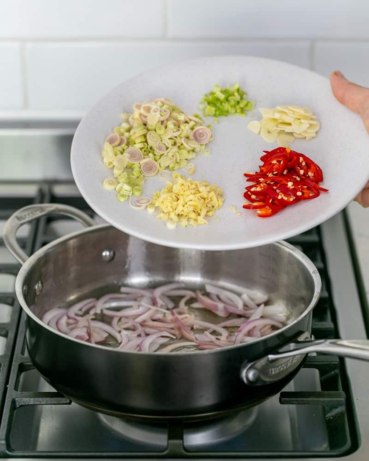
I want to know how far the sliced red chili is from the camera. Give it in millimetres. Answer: 838 millimetres.
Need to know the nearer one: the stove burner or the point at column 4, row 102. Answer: The stove burner.
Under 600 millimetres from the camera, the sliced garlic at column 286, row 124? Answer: No.
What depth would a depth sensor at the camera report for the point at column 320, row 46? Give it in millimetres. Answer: 1051 millimetres.
